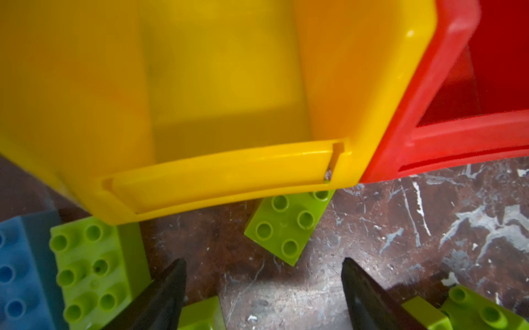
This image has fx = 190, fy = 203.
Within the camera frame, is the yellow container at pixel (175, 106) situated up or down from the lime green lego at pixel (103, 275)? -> up
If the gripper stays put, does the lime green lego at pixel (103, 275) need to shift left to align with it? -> no
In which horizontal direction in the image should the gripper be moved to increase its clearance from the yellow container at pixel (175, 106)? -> right
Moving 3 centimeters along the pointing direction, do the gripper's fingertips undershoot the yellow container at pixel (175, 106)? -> yes
